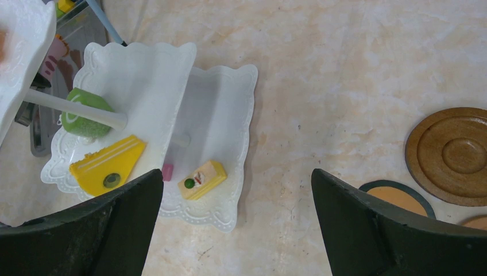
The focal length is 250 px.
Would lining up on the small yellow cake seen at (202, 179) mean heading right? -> no
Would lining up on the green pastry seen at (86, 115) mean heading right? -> no
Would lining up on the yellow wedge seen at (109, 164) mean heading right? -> no
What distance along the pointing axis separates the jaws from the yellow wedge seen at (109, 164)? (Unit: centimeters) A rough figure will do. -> Around 7cm forward.
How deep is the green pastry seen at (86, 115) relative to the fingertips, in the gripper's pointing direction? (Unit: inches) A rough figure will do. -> Roughly 4in ahead of the tips.
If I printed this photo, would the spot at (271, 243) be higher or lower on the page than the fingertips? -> The spot at (271, 243) is lower in the photo.
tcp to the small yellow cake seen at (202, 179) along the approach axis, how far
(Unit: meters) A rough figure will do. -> About 0.10m, forward only.
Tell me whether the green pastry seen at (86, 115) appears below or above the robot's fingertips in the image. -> In the image, the green pastry seen at (86, 115) is above the robot's fingertips.
